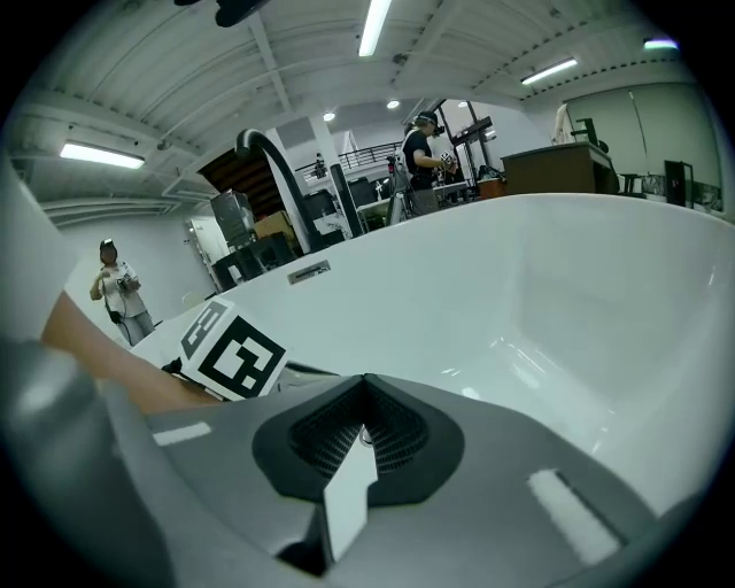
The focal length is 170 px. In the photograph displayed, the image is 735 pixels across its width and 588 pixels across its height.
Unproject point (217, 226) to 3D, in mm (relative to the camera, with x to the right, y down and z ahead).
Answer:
(-4358, -1826, 3955)

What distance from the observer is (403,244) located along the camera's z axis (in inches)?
16.84

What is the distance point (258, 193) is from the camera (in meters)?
3.250

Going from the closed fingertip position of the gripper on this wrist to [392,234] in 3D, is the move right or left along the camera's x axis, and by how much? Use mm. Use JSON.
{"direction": "right", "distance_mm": 70}

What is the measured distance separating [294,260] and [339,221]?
1879mm

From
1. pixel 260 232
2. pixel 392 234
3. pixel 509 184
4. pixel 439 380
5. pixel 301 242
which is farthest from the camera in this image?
pixel 301 242

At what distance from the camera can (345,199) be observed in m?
0.399

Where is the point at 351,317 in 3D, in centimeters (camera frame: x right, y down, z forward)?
(-4.0, 7.6, 45.9)

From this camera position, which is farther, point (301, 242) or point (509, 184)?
point (301, 242)

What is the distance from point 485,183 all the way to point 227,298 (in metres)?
4.116

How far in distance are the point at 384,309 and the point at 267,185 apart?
166.85 inches

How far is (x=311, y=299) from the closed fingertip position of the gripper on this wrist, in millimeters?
356

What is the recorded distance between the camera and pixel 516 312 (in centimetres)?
46.7

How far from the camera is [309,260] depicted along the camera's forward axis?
1.345 ft

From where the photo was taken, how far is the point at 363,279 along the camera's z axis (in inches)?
17.20

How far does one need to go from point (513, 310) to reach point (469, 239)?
29.4cm

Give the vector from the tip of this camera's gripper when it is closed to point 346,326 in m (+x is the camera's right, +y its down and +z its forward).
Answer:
(-0.050, 0.049, 0.357)

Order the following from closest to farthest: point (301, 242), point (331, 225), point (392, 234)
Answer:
1. point (392, 234)
2. point (331, 225)
3. point (301, 242)

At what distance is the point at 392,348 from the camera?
0.491 meters

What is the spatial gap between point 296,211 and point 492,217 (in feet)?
9.939

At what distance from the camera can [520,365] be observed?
0.394 m

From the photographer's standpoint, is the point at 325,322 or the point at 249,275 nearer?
the point at 325,322

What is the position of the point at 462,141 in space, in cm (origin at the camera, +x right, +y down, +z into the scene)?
(374.4, -580.7, 504.9)

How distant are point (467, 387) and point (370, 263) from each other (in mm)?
482

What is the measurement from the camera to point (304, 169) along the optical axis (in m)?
6.821

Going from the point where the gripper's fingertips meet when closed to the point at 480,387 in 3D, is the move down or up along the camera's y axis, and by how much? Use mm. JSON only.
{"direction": "down", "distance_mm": 247}

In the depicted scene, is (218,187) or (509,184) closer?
(509,184)
